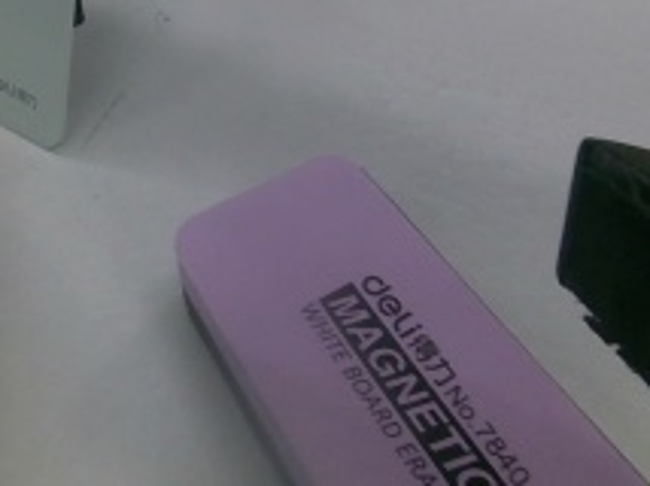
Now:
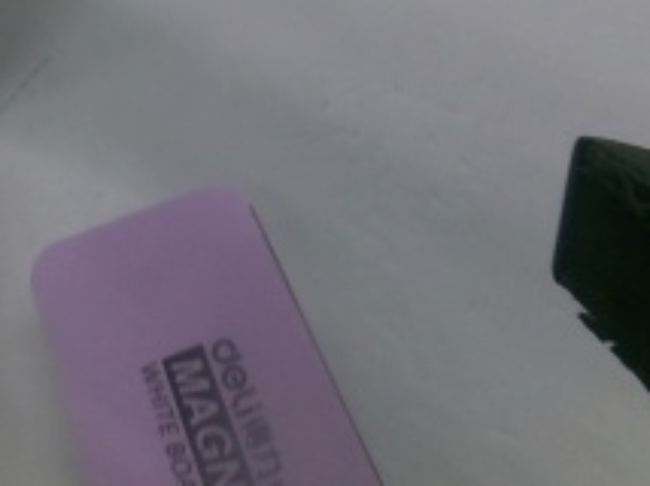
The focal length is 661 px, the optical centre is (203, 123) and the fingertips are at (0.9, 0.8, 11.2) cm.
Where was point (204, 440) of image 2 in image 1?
[377, 360]
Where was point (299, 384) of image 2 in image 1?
[449, 303]
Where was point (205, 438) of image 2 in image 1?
[377, 359]
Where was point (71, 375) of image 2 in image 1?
[236, 323]
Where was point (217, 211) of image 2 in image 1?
[335, 173]
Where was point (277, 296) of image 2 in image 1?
[408, 235]
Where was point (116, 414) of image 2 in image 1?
[289, 350]
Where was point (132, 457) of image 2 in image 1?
[313, 383]
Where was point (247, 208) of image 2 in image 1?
[360, 170]
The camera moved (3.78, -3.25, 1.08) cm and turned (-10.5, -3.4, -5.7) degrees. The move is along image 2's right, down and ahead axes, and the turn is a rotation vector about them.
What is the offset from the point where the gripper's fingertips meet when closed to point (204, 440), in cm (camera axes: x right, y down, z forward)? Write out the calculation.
In image 1: (377, 360)
Lens distortion: small
Without the rotation = (377, 360) rotated by (10.5, 3.4, 5.7) degrees = (392, 250)
Disparity in y = 250 − 440 = -190 px
Pixels from centre = 250 − 123 = 127 px
Depth = (focal length × move down − pixels from centre × move ahead) ÷ disparity = (661 × (-3.25) − 127 × 1.08) ÷ (-190) = (-2148.25 − 137.16) ÷ (-190) = -2285.41 ÷ (-190) = 12.0 cm
Right of the camera = (x − centre x) × depth ÷ focal length = (204 − 203) × 12.0 ÷ 661 = 0.0 cm
Down from the camera = (y − centre y) × depth ÷ focal length = (440 − 123) × 12.0 ÷ 661 = 5.8 cm
From the fingertips = (right, down, depth) − fingertips = (0.0, 5.8, 12.0) − (0.9, 0.8, 11.2) = (-0.9, 5.0, 0.8) cm
Between the fingers? no
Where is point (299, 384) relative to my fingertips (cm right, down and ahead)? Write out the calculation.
In image 1: (449, 303)
Lens distortion: small
Without the rotation = (449, 303) rotated by (10.5, 3.4, 5.7) degrees = (472, 205)
Disparity in y = 205 − 384 = -179 px
Pixels from centre = 205 − 123 = 82 px
Depth = (focal length × move down − pixels from centre × move ahead) ÷ disparity = (661 × (-3.25) − 82 × 1.08) ÷ (-179) = (-2148.25 − 88.56) ÷ (-179) = -2236.81 ÷ (-179) = 12.5 cm
Right of the camera = (x − centre x) × depth ÷ focal length = (299 − 203) × 12.5 ÷ 661 = 1.8 cm
Down from the camera = (y − centre y) × depth ÷ focal length = (384 − 123) × 12.5 ÷ 661 = 4.9 cm
From the fingertips = (right, down, depth) − fingertips = (1.8, 4.9, 12.5) − (0.9, 0.8, 11.2) = (0.9, 4.1, 1.3) cm
Between the fingers? no
